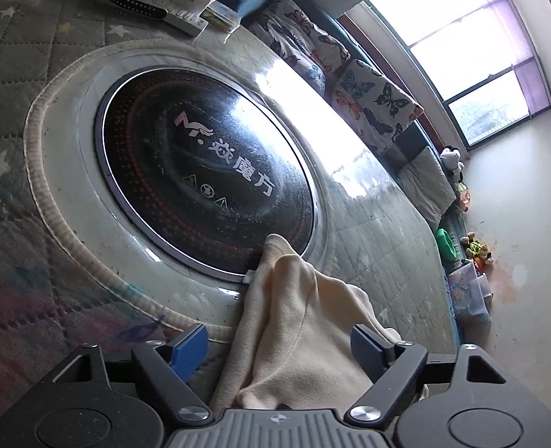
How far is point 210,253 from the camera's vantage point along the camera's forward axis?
20.0 centimetres

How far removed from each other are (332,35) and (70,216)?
77.59 inches

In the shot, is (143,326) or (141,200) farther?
(141,200)

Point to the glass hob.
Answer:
[198, 168]

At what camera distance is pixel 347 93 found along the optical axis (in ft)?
5.782

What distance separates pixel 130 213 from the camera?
0.168 m

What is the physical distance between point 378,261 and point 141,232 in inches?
12.29

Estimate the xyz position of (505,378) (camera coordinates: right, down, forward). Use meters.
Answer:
(0.066, 0.041, 0.056)

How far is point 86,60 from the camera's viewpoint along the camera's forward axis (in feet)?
0.600

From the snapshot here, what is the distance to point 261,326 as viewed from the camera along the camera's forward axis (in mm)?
180

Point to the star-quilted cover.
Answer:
(0, 97)

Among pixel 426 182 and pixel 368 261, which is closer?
pixel 368 261

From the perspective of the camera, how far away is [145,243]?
0.167 metres

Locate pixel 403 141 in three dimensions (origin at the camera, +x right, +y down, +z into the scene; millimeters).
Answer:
(964, -650, 2052)

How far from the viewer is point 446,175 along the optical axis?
7.166 ft

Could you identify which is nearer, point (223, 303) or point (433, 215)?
point (223, 303)

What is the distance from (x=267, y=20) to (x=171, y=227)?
5.539ft

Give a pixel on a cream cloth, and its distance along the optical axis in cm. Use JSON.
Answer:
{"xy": [298, 335], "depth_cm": 19.0}

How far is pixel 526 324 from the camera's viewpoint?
1445mm

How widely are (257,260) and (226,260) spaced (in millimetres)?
30
